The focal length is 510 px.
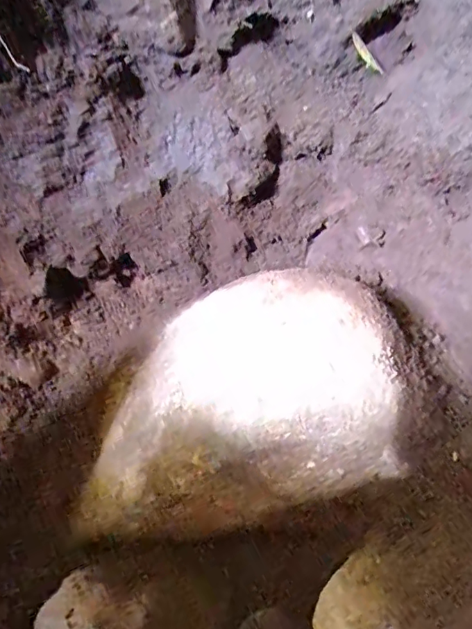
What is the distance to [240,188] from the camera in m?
0.520

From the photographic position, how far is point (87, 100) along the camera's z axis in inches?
19.57

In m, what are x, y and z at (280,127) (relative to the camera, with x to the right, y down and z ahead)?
(0.044, -0.183, 0.493)

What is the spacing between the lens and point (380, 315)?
42.9cm

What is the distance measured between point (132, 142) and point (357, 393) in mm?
338

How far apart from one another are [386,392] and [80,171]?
366mm

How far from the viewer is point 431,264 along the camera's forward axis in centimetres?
50.2

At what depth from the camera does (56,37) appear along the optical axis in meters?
0.445

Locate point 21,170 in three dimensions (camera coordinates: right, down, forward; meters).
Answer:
(-0.214, -0.144, 0.508)

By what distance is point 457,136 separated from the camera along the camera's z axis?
1.442ft

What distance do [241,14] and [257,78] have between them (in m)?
0.059

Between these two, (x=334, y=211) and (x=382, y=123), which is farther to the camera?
(x=334, y=211)

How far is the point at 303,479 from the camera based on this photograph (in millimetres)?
416

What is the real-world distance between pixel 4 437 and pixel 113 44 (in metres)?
0.422

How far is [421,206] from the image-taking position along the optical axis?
1.592 ft

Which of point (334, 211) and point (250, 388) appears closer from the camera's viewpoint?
point (250, 388)

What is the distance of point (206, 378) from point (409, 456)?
180 millimetres

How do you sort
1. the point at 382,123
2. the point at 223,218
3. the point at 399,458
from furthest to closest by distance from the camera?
the point at 223,218, the point at 382,123, the point at 399,458

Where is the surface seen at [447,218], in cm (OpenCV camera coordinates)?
(20.0, -9.1, 47.8)

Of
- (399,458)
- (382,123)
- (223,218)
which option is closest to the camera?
(399,458)

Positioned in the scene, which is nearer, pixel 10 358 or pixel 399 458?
pixel 399 458

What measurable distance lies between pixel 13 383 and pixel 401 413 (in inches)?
16.33

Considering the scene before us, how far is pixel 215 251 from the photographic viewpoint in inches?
22.61
